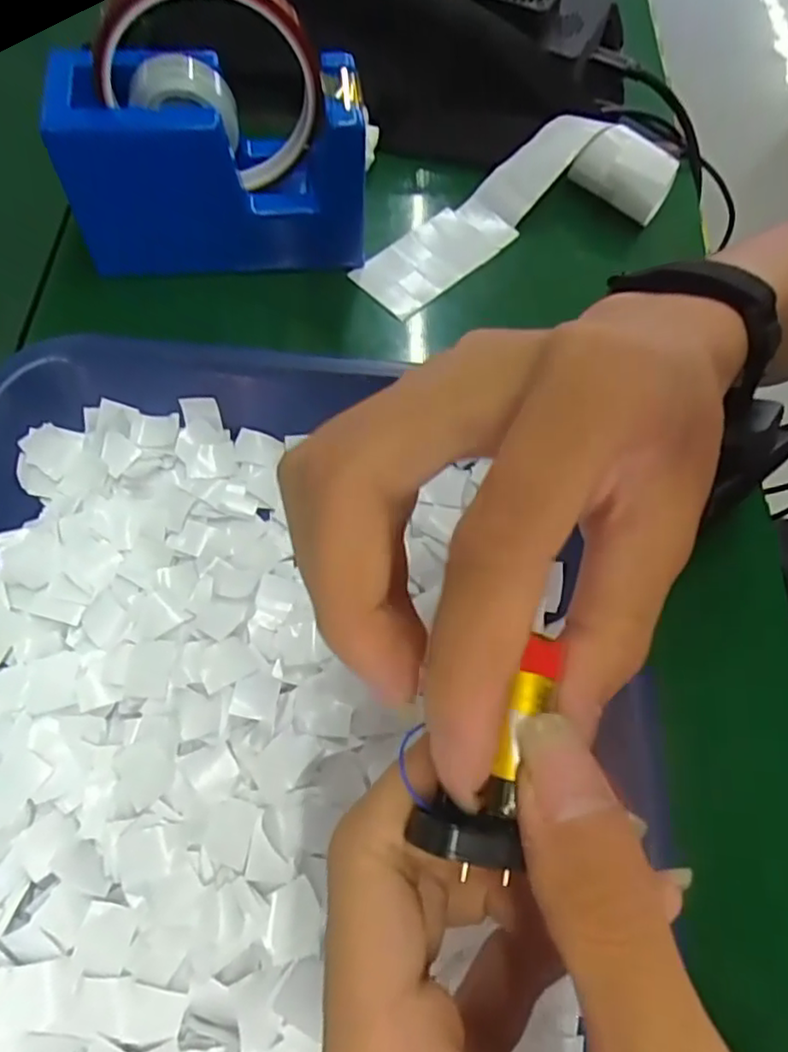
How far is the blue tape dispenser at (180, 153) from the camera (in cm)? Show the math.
Endpoints: (43, 145), (364, 145)
Actual size ~ 14.2 cm
Size in pixels = 364 - 43 = 321 px
Focal length ~ 630 px
Distance = focal length * actual size / size in pixels = 630 * 14.2 / 321 = 27.9 cm
